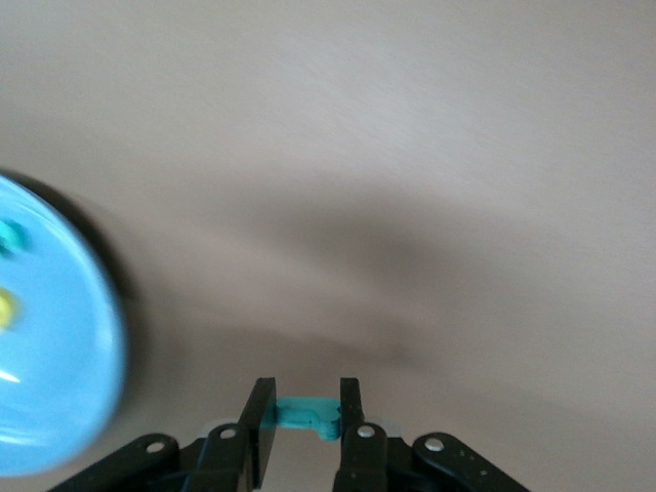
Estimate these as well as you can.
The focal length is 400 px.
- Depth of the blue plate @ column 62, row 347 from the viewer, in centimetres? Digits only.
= 25.2
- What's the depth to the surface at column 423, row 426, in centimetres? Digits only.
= 24.1
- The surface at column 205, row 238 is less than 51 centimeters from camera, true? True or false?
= true
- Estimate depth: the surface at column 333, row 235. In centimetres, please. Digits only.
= 22.3
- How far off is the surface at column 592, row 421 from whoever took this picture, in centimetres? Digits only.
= 22.8
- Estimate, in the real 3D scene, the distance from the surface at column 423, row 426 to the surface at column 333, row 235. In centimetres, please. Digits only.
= 13.0
